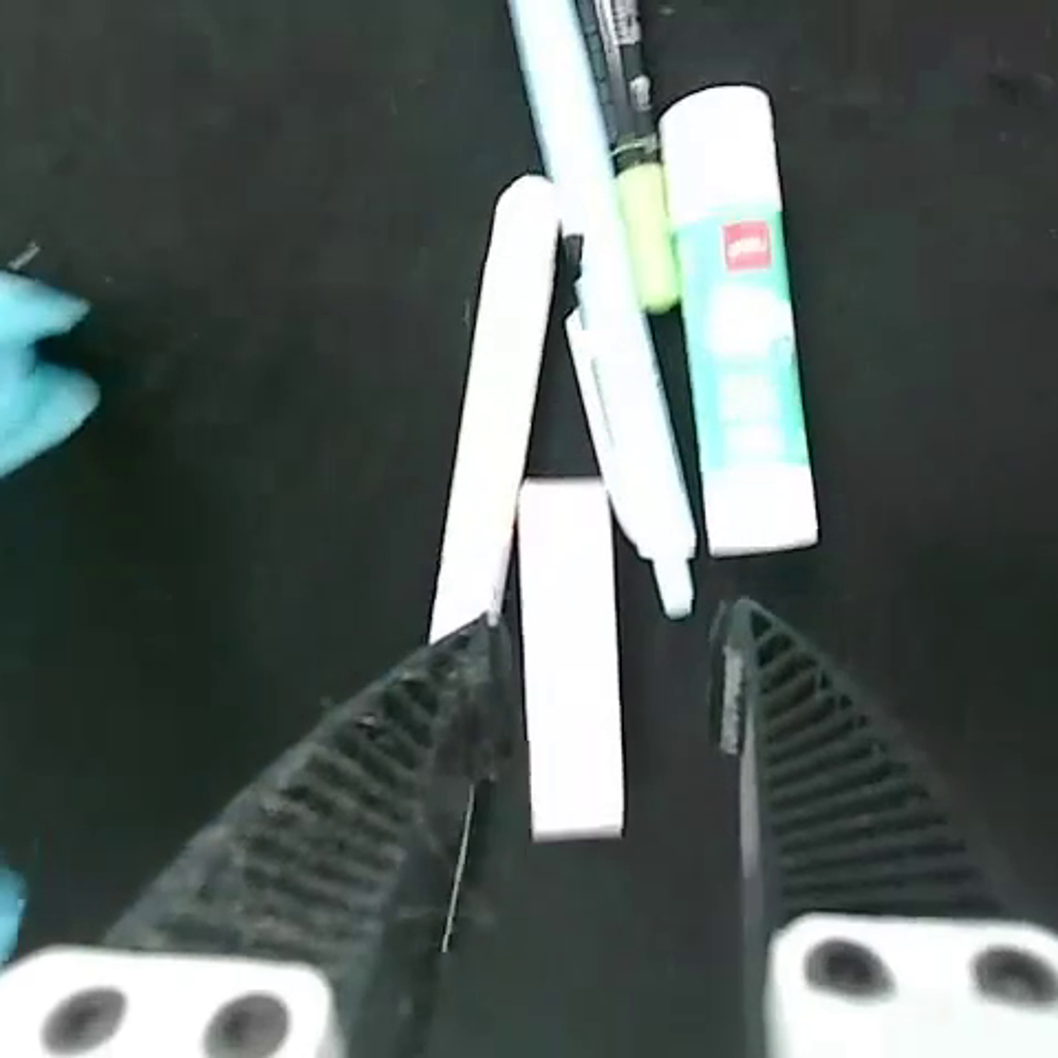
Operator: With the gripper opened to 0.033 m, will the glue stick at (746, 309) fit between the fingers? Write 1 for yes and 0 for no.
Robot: 1
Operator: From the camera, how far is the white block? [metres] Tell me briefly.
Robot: 0.179 m, roughly.
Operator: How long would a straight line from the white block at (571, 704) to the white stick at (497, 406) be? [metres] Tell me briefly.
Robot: Somewhere around 0.058 m.
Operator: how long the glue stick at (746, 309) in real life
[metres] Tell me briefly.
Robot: Around 0.085 m, longest side.
